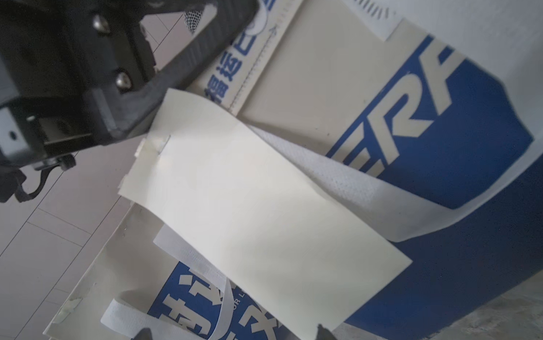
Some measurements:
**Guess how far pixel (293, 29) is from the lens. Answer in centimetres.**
approx. 10.6 centimetres

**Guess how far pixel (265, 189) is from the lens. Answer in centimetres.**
approx. 11.8 centimetres

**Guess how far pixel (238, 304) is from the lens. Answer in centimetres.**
approx. 28.9 centimetres

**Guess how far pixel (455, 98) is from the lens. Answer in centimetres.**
approx. 11.2 centimetres

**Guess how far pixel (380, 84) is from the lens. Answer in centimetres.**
approx. 11.3 centimetres

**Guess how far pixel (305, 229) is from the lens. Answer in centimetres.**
approx. 12.2 centimetres

